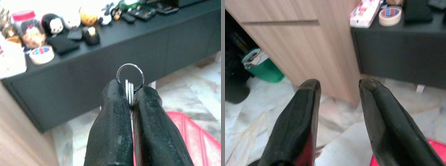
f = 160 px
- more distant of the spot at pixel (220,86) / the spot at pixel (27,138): The spot at pixel (220,86).
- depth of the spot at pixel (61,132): 42.3 in.
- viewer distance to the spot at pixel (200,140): 17.7 in.
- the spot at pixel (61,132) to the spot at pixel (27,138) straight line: 17.8 in.
